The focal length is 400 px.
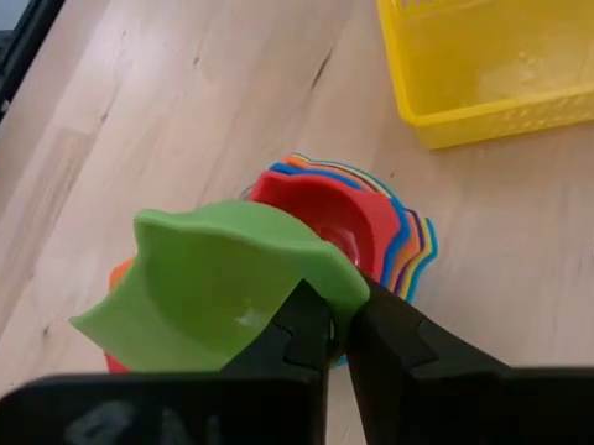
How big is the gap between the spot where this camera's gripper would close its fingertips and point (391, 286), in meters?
0.04

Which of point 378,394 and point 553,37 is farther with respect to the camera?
point 553,37

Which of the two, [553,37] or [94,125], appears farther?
[94,125]

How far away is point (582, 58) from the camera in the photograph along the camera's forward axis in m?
0.21

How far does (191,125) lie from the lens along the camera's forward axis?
260 millimetres

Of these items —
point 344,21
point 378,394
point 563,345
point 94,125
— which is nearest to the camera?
point 378,394

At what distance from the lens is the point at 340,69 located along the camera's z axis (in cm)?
24.5

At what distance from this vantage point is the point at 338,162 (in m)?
0.23

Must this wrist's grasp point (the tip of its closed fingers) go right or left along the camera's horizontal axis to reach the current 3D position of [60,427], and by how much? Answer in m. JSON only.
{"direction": "left", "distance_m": 0.032}

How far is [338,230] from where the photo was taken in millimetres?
160

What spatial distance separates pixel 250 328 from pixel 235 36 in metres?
0.22

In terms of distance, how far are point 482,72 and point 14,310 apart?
319mm

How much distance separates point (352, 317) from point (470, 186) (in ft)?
0.50

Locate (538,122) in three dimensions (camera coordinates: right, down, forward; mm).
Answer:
(117, -48, 191)

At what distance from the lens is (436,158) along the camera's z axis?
21.8 cm

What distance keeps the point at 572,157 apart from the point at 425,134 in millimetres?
83

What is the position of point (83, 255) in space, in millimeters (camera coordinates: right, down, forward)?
(-135, 21, 254)

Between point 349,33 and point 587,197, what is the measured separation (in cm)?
16.3

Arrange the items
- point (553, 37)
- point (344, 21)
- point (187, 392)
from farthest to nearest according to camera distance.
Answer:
point (344, 21) > point (553, 37) > point (187, 392)

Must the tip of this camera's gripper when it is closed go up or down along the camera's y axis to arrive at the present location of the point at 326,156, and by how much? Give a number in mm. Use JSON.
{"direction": "up", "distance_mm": 56}

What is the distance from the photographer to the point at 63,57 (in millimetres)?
302

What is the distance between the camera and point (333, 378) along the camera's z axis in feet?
0.66

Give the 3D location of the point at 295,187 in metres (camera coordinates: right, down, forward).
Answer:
(-0.001, -0.014, 0.161)

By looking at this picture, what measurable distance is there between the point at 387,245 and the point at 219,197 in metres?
0.13

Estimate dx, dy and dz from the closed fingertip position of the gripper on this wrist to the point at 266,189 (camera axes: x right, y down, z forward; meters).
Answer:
(-0.023, -0.031, 0.055)

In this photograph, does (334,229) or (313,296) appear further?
(334,229)

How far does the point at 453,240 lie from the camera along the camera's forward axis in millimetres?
206
